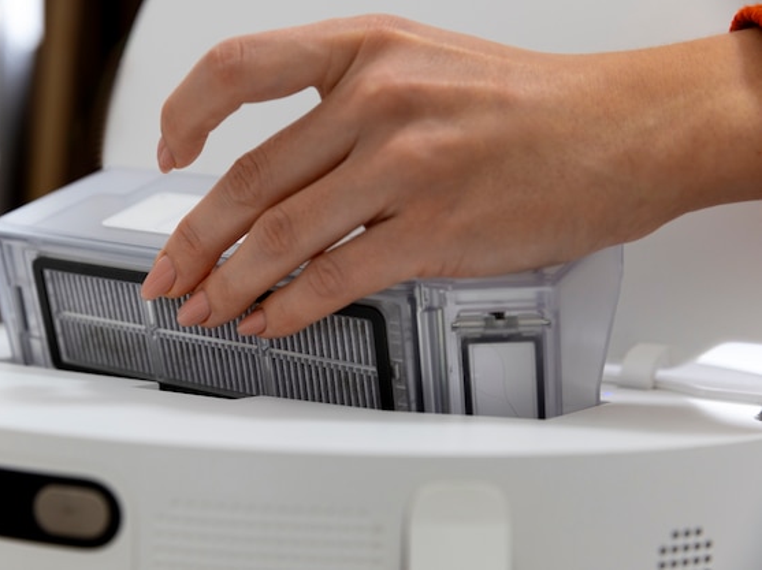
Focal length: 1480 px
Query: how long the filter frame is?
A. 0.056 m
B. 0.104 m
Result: B.
